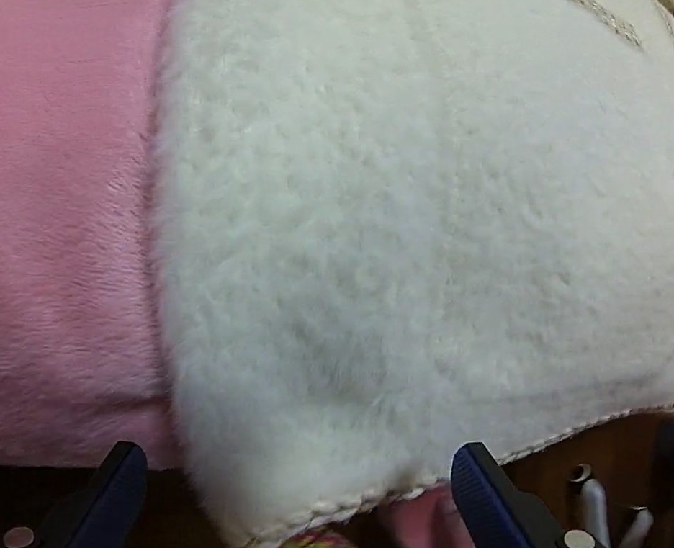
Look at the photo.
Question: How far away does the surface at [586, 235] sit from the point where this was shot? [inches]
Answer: I'd estimate 5.3 inches.

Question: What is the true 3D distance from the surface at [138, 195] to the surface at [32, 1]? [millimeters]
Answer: My estimate is 60 millimeters.

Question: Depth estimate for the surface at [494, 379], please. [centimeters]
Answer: 13.1 centimeters.

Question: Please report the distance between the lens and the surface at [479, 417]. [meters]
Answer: The surface at [479, 417] sits about 0.133 meters away.

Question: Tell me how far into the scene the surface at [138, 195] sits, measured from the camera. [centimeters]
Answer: Somewhere near 8.6 centimeters.

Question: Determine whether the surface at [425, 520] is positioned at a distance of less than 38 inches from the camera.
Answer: yes

